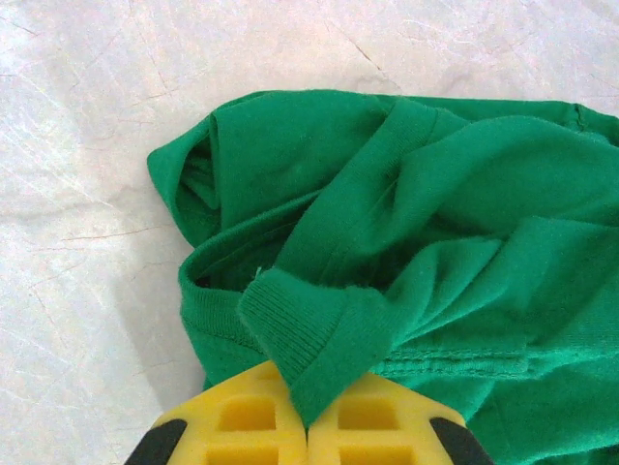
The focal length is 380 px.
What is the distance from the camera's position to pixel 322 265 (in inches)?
5.08

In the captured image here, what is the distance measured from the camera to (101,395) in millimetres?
148

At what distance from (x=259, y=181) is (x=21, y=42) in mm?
106

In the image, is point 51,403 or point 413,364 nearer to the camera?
point 413,364

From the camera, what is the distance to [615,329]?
0.112 meters

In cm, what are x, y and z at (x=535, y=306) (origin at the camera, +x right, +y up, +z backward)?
(7.2, -2.3, -11.7)

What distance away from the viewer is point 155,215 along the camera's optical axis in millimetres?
157

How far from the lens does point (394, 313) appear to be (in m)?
0.086

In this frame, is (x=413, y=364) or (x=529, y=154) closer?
(x=413, y=364)

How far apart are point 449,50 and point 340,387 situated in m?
0.207

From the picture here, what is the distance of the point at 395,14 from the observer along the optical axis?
0.201 m

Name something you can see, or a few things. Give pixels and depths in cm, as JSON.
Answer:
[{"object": "t-shirt", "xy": [435, 223], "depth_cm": 14.1}]

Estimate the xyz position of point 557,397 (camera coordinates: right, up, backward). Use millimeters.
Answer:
(85, -55, -126)

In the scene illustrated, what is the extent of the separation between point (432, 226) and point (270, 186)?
0.063 metres

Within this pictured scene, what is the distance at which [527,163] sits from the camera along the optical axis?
149mm

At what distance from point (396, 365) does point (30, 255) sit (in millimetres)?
137

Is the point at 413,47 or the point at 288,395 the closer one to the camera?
the point at 288,395

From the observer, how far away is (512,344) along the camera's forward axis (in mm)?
112
